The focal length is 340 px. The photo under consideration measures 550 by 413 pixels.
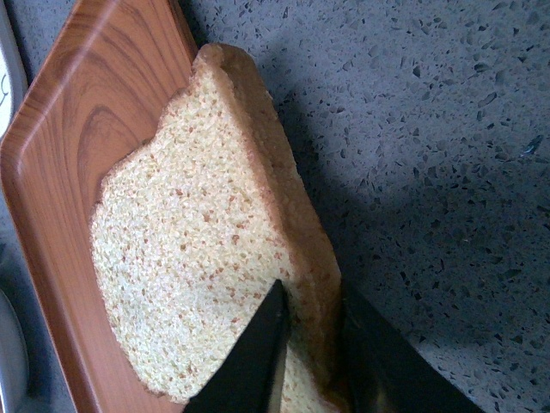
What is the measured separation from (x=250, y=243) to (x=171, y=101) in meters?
0.054

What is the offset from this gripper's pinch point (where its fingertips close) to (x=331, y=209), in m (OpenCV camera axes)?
(0.012, -0.023, 0.020)

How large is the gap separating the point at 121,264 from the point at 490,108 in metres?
0.154

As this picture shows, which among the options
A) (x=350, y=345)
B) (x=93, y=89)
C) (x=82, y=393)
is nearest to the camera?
(x=350, y=345)

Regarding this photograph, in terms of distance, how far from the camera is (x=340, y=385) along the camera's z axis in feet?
0.288

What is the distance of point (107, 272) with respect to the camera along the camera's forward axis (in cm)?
16.9

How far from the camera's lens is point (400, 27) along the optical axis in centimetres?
10.0

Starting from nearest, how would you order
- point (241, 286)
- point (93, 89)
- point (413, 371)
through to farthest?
1. point (413, 371)
2. point (241, 286)
3. point (93, 89)

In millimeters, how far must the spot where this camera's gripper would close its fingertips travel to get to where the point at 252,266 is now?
16

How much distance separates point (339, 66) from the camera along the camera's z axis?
112 millimetres

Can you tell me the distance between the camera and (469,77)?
0.302ft

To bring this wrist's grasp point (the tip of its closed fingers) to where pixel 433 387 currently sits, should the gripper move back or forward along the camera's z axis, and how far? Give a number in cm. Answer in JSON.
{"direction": "back", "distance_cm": 3.9}

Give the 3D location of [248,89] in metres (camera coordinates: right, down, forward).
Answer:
(-0.008, -0.035, 0.101)

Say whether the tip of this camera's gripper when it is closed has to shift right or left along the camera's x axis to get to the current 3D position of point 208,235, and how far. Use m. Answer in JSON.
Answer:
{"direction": "left", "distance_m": 0.030}

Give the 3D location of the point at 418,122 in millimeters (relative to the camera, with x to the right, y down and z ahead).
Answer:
(42, -26, 101)

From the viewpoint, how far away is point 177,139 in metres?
0.113

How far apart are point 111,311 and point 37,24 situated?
0.639 ft

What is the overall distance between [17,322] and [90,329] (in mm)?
130

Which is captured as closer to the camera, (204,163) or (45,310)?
(204,163)

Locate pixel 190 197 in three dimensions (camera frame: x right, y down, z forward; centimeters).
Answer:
(-2.8, -0.4, 11.4)

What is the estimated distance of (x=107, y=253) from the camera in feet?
0.544

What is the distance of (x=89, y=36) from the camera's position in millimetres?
181

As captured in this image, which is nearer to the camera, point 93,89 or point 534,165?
point 534,165

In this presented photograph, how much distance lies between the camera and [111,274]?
16.8cm

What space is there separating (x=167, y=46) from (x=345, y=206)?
108 mm

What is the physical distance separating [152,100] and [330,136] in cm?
9.4

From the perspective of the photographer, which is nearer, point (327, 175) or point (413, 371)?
point (413, 371)
